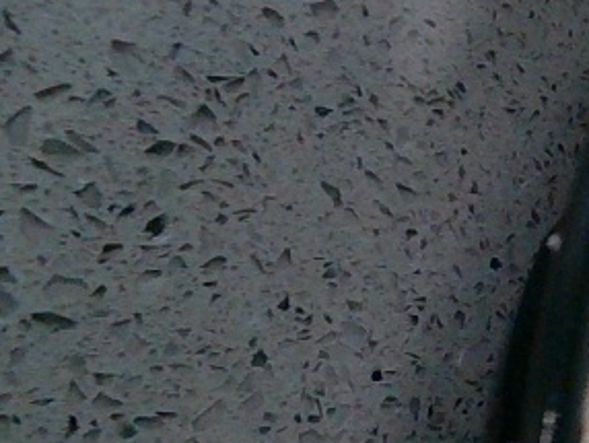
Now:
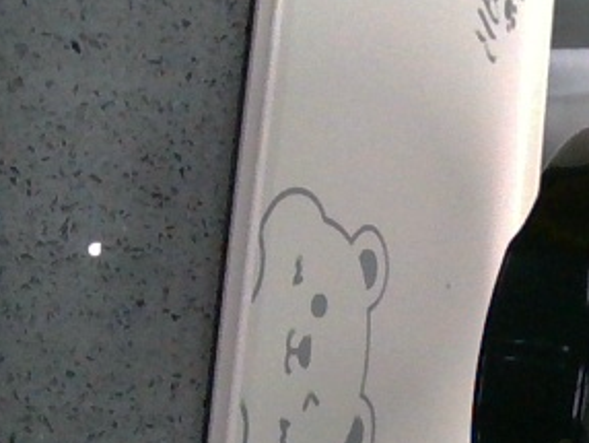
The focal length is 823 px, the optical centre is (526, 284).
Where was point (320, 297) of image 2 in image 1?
out of view
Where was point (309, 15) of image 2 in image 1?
out of view
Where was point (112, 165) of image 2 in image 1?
out of view
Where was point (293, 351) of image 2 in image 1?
out of view
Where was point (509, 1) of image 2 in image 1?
out of view
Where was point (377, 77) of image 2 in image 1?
out of view
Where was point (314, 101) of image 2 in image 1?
out of view
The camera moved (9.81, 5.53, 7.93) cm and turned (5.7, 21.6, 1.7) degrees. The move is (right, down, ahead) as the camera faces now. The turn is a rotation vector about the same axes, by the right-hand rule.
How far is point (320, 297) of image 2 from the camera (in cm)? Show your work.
In image 1: out of view, so can't triangulate
Depth by eye ≈ 30.0 cm
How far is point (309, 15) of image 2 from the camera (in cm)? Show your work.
In image 1: out of view, so can't triangulate
Depth by eye ≈ 28.4 cm
